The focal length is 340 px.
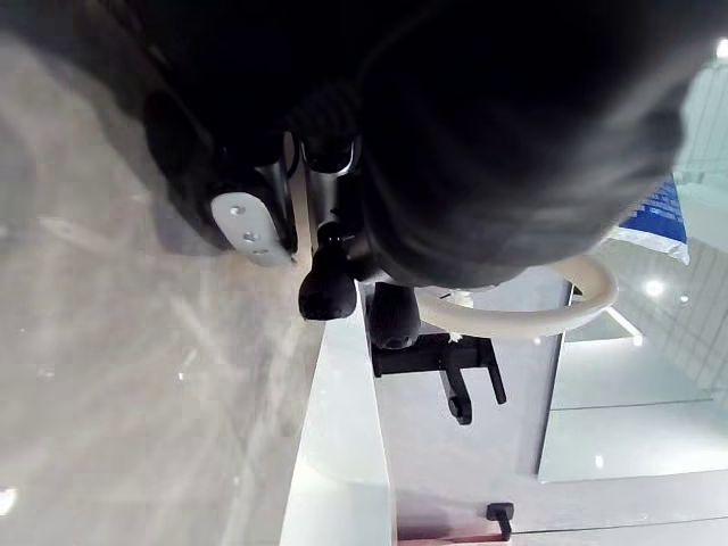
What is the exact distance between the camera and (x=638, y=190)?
58 millimetres

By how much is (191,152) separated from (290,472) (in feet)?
0.50

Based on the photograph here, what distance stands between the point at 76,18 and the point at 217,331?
0.09 meters

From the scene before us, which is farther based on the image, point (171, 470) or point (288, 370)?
point (288, 370)

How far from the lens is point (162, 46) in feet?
0.25

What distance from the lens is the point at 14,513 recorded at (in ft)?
0.21

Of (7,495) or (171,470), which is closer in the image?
(7,495)

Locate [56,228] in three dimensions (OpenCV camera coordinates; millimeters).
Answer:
(-70, -13, 77)

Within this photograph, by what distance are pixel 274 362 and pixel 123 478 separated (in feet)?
0.22

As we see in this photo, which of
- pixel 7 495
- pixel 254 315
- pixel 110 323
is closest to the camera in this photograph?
pixel 7 495

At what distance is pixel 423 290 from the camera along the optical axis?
0.13 metres

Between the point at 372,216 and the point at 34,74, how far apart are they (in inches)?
2.83

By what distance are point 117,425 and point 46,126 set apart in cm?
6.9

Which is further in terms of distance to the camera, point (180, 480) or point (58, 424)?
point (180, 480)

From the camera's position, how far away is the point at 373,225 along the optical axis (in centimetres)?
7.8

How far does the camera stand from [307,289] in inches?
4.20

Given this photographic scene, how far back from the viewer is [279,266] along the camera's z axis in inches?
5.53

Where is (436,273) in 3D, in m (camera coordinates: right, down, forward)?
(0.015, -0.003, 0.081)

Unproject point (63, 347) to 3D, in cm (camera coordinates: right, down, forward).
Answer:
(-6.8, 1.3, 7.7)

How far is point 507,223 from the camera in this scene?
64 mm

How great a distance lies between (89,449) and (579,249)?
0.12m

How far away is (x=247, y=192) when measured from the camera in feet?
0.31

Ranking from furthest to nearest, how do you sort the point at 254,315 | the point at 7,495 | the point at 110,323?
the point at 254,315
the point at 110,323
the point at 7,495
